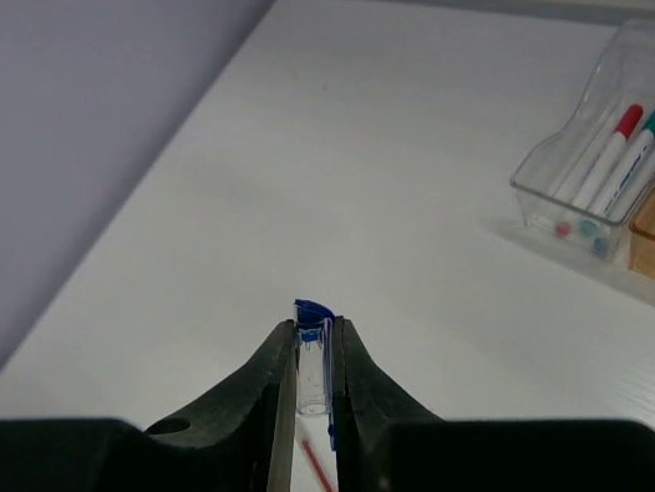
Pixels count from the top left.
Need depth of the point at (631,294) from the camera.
About 33.8 cm.
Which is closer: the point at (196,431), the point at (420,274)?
The point at (196,431).
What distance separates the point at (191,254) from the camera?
About 53.5 cm.
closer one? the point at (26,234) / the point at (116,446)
The point at (116,446).
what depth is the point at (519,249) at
About 38.7 cm.
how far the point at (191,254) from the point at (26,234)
About 22.3 cm.
